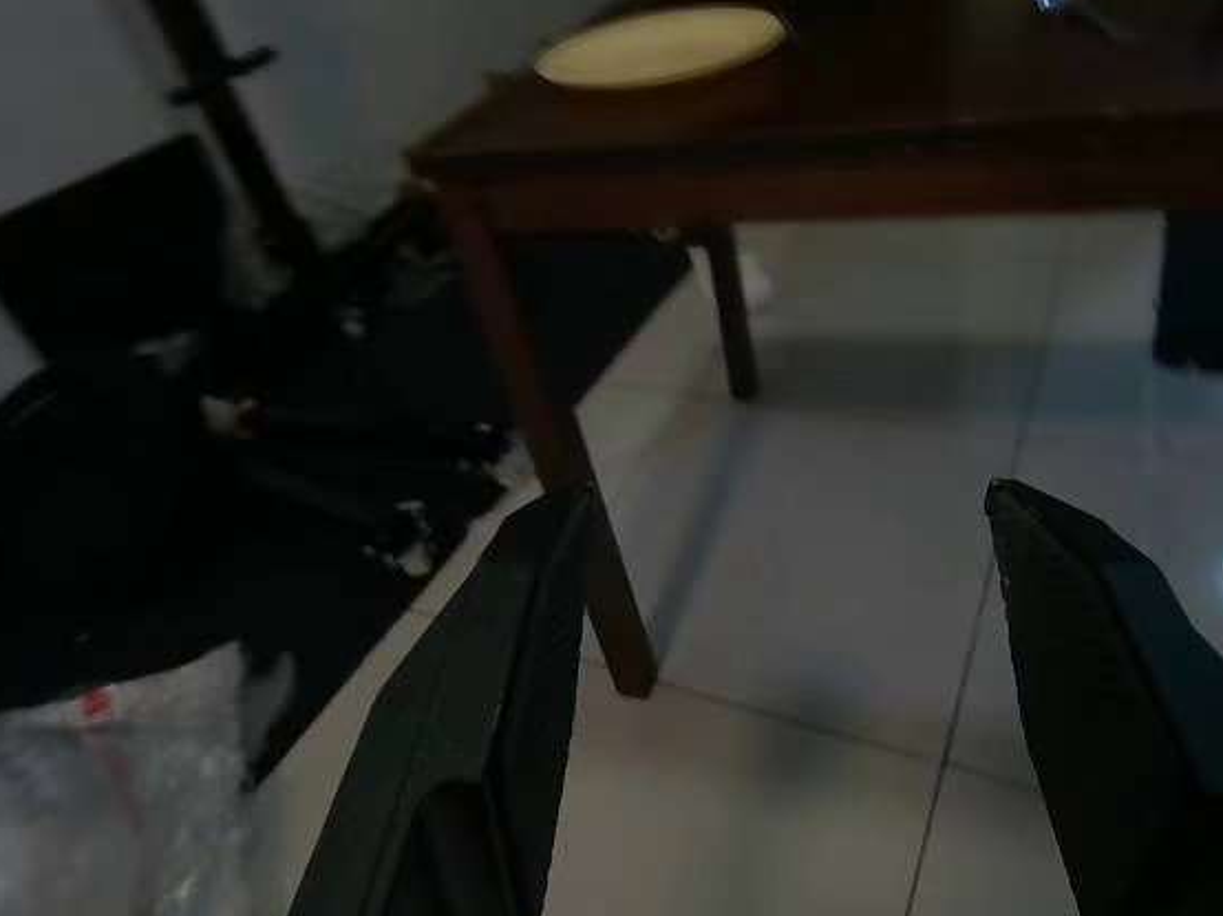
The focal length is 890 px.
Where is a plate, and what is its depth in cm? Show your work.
Location: (696, 40)
Opposite edges: (535, 67), (784, 29)
Size in the image = √((784 - 535)² + (67 - 29)²) = 252 px
Real size ≈ 21.2 cm
Depth = focal length · real size / size in the image = 890 · 21.2 / 252 = 74.9 cm
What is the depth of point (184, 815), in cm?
85.1
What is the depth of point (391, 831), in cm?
6.4
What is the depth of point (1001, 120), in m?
0.499
